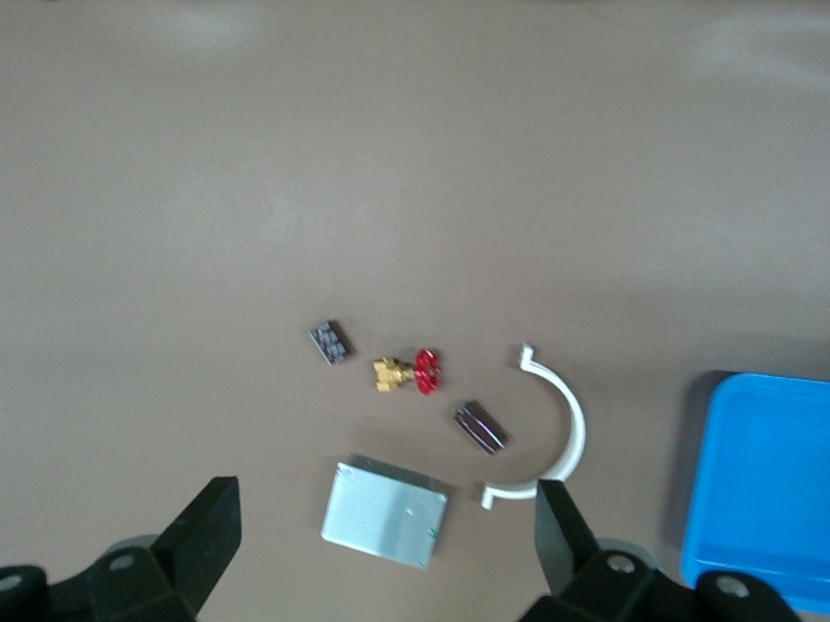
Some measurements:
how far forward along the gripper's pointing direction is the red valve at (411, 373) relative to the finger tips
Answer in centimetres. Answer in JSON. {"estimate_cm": 41.5}
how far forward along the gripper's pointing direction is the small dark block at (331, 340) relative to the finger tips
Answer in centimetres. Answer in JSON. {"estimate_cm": 41.8}
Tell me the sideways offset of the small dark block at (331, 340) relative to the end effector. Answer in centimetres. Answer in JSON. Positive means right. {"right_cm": -9.2}
